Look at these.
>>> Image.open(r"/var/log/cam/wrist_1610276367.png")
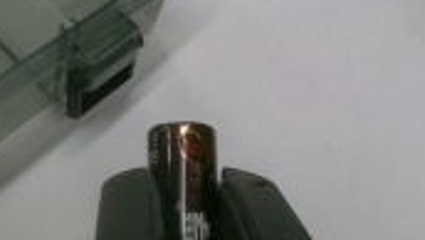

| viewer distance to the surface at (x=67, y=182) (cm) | 16.6 |
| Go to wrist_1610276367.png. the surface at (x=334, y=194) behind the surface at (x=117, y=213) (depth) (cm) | 11.6 |
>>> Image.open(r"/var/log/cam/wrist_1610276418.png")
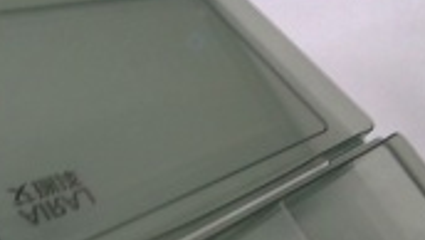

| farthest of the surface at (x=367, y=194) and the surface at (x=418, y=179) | surface at (x=418, y=179) |
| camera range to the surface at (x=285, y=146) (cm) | 27.0 |
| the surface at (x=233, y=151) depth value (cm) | 24.8 |
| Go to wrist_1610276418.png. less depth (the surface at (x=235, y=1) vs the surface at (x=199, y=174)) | surface at (x=199, y=174) |
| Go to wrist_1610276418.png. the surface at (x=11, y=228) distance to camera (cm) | 16.5 |
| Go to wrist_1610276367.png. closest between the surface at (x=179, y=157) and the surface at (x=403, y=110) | surface at (x=179, y=157) |
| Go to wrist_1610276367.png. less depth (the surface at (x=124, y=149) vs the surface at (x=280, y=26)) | surface at (x=124, y=149) |
